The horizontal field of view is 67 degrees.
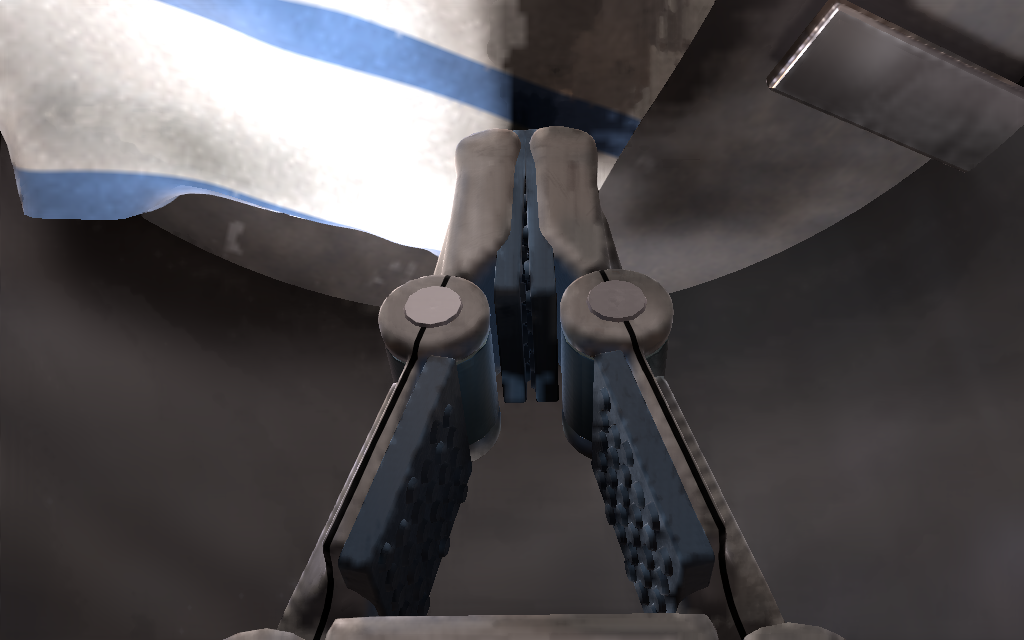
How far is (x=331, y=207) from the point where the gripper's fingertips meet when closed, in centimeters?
5.8

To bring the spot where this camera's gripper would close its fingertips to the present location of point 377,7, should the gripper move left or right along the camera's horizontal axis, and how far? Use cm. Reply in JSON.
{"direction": "left", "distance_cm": 2.8}

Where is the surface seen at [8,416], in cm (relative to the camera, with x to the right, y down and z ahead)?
(-9.6, 1.8, 14.6)

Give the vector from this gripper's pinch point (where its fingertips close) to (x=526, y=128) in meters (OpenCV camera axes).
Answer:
(0.000, -0.025, 0.029)

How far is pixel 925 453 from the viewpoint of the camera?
154mm

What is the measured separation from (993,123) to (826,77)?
0.131 feet

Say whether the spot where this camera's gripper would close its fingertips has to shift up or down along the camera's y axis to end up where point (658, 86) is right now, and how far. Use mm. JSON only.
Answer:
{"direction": "up", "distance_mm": 32}

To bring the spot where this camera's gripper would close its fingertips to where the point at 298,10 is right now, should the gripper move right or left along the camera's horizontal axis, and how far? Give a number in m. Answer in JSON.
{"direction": "left", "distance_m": 0.042}

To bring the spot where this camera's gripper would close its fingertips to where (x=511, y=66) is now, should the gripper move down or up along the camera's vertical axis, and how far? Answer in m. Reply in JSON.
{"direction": "up", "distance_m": 0.035}

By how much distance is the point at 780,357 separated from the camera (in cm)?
18.7

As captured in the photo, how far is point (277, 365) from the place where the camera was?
19.4 cm

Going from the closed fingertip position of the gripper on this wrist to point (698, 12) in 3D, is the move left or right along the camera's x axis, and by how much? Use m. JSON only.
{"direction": "right", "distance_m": 0.032}

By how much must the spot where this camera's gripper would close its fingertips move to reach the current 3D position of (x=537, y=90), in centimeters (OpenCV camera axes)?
(0.2, -3.1, 2.3)

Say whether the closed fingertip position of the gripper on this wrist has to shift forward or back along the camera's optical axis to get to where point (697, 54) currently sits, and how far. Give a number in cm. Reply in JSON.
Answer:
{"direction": "forward", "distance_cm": 2.2}

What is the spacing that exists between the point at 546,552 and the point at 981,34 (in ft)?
0.468

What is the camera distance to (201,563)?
0.158 m

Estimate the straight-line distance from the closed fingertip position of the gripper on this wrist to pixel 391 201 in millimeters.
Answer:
48

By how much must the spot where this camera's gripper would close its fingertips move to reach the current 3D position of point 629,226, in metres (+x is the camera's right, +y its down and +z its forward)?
(0.027, -0.008, 0.059)

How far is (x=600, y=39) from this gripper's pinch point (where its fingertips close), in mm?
44

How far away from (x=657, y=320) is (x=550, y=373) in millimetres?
24
